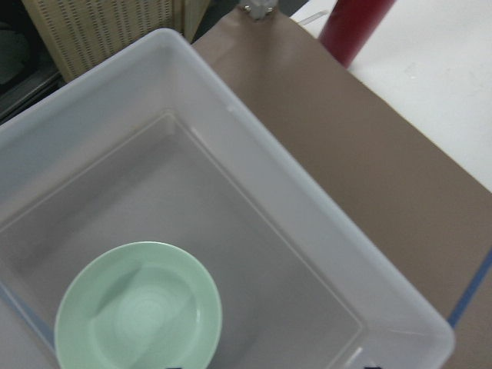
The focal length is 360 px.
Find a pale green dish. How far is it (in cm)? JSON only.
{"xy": [137, 310], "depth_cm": 31.0}
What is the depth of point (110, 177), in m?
0.340
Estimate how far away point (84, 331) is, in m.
0.292
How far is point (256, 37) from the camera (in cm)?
41.3
